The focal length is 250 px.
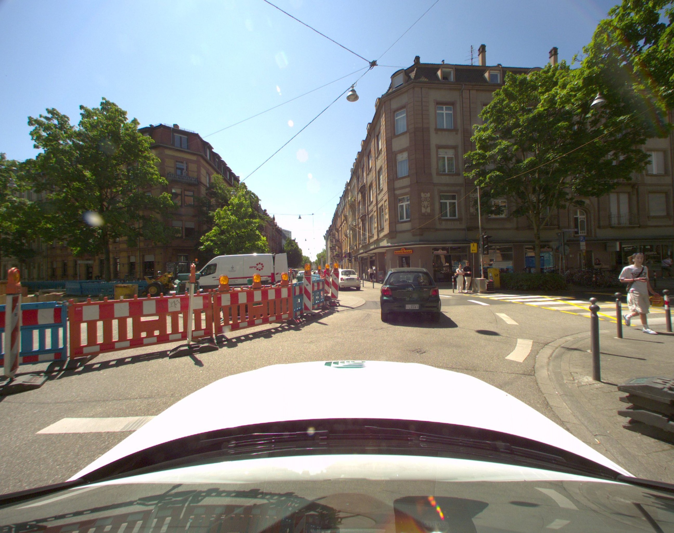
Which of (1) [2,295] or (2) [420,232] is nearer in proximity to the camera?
(1) [2,295]

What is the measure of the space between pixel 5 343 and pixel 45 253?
42301mm

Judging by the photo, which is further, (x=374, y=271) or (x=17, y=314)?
(x=374, y=271)

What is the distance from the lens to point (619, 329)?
5879 millimetres

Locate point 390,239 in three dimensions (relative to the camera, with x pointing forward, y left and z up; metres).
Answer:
(21.91, -4.28, 2.17)

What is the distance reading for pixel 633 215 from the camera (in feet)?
69.2

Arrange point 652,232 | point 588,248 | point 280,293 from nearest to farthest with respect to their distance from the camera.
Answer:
1. point 280,293
2. point 588,248
3. point 652,232

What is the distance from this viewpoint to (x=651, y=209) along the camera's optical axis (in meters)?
21.0

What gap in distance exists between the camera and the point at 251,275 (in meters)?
16.1

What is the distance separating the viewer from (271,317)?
6651 millimetres

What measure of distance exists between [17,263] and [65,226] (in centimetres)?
2894

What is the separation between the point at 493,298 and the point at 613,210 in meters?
19.1

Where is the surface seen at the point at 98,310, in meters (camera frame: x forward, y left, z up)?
(4.65, 4.49, -0.83)

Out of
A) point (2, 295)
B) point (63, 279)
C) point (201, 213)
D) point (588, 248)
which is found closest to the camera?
point (2, 295)

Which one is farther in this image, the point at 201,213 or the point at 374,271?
the point at 201,213

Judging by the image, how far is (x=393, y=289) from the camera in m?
6.81

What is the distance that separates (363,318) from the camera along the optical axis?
745 centimetres

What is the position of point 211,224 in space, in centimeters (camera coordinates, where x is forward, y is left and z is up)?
(2807, 1453, 449)

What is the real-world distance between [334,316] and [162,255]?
96.6 feet

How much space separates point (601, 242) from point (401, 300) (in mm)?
23927

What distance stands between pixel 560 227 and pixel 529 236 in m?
2.48

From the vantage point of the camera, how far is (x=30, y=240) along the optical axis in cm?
3403

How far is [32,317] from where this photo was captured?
440cm
